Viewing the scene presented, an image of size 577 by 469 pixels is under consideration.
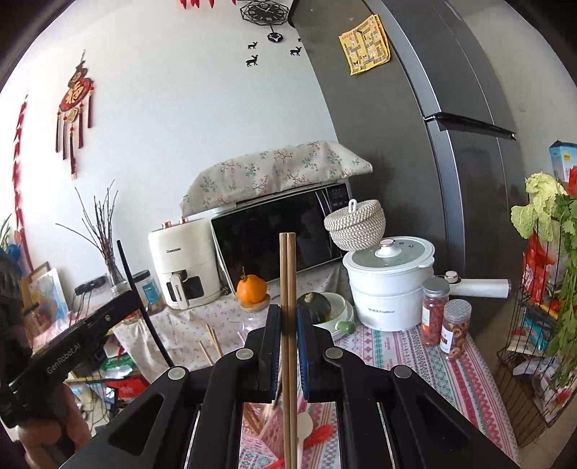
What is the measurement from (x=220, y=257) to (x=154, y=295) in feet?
1.050

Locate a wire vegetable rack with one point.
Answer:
(533, 360)

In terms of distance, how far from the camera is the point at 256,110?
2.820 feet

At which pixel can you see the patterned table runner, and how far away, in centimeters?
[396,356], 40.5 centimeters

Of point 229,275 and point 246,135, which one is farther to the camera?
point 246,135

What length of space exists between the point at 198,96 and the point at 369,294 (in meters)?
1.076

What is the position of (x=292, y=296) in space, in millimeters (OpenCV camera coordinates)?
(1, 23, 117)

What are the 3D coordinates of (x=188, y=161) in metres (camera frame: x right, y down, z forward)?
(-0.445, -0.405, 0.842)

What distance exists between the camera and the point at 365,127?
0.722 meters

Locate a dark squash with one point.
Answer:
(313,307)

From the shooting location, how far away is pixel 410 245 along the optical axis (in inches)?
19.82

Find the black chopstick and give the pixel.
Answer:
(141, 307)

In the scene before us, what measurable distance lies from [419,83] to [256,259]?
72.4 cm

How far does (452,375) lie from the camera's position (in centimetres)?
29.3

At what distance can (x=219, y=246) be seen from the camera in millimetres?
636

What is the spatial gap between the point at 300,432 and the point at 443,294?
36.1cm

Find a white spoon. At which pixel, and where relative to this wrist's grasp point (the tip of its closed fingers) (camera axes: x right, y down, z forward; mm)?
(305, 429), offset (25, 265, 165)

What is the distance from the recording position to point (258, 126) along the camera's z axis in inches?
34.59

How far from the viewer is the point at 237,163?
1.936 feet

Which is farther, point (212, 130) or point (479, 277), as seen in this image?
point (212, 130)

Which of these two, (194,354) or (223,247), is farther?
(194,354)

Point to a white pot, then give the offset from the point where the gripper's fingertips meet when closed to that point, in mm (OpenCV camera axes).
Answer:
[391, 284], offset (211, 28, 300)

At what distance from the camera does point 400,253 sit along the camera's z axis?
48.5cm
